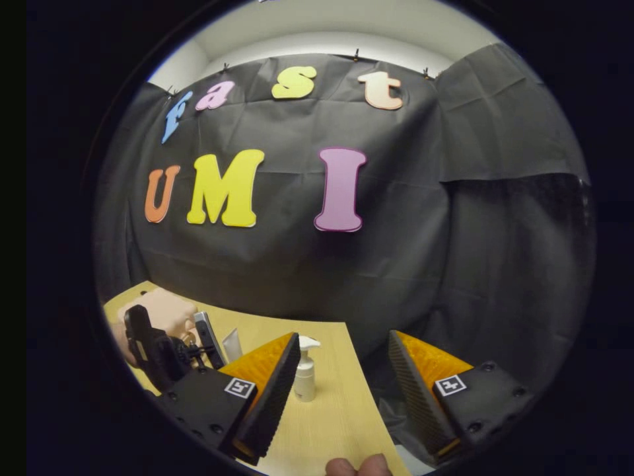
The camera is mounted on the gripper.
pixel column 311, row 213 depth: 0.752 m.
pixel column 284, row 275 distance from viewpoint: 0.776 m.
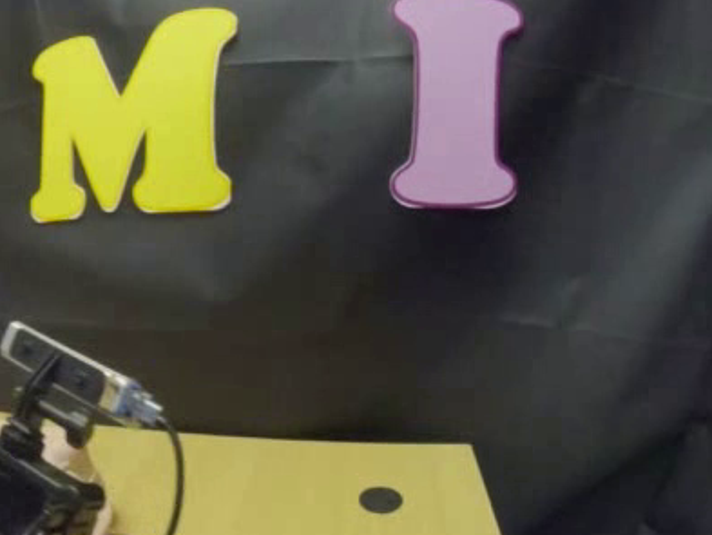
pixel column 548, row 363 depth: 0.823 m.
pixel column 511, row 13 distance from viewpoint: 0.728 m.
